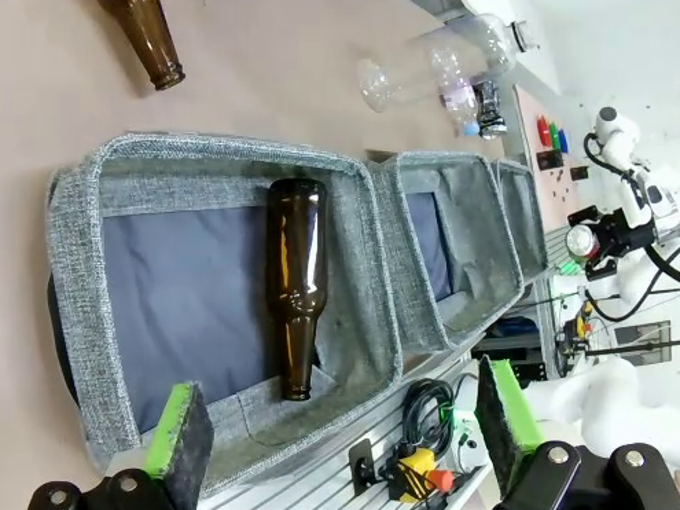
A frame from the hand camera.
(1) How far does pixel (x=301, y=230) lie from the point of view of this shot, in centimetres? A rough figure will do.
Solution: ~42 cm.
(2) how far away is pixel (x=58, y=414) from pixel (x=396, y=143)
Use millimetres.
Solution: ~556 mm.
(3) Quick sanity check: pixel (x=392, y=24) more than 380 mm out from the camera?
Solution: Yes.
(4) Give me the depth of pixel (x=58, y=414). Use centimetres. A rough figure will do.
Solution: ~28 cm.
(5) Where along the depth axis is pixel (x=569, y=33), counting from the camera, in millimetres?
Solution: ~3076 mm.
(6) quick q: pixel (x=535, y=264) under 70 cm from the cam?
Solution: No.
